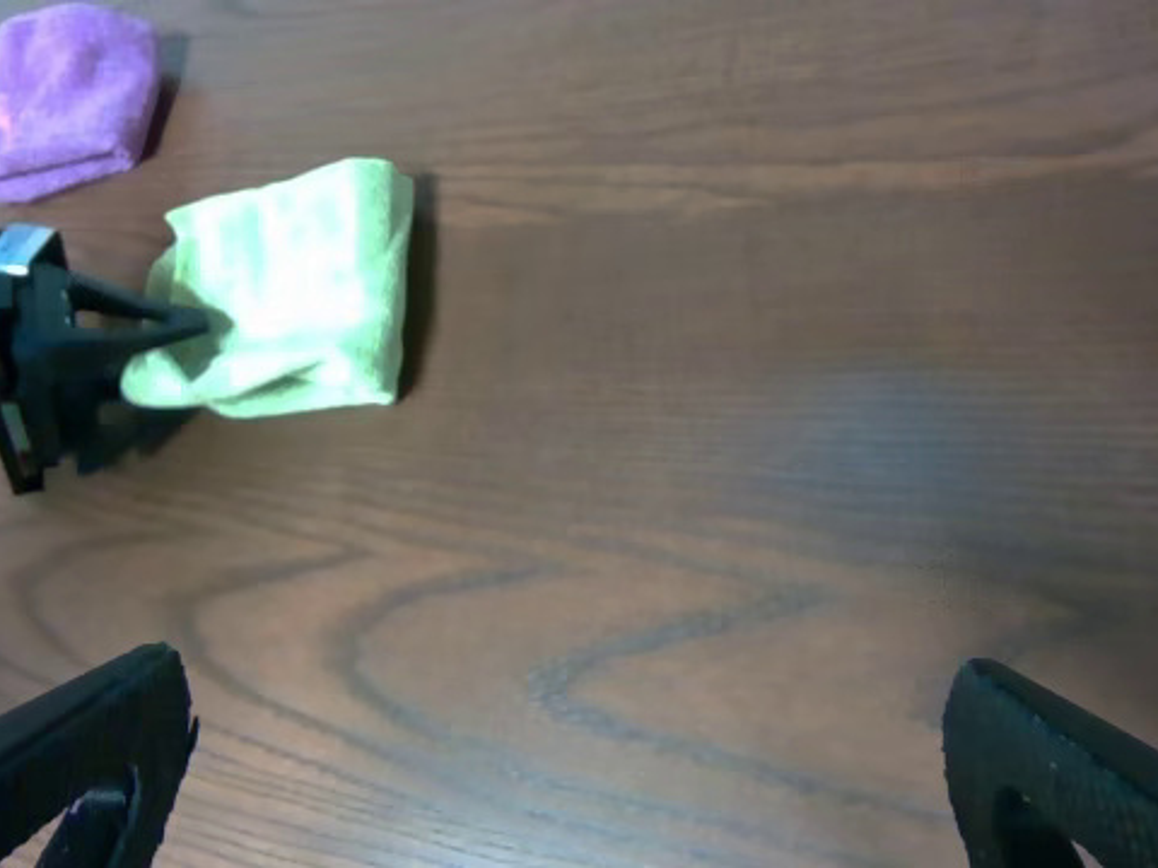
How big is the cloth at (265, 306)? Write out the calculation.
Real size ≈ 12.3 cm
Edges: (257, 415), (275, 185)
Apparent size = √((275 - 257)² + (415 - 185)²) = 231 px
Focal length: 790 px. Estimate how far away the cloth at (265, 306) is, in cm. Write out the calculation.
Distance = focal length × real size / apparent size = 790 × 12.3 / 231 = 42.1 cm
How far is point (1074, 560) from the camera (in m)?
0.26
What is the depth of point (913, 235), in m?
0.33
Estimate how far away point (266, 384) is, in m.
0.39
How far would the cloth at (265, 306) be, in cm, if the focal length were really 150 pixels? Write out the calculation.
Distance = focal length × real size / apparent size = 150 × 12.3 / 231 = 8.0 cm
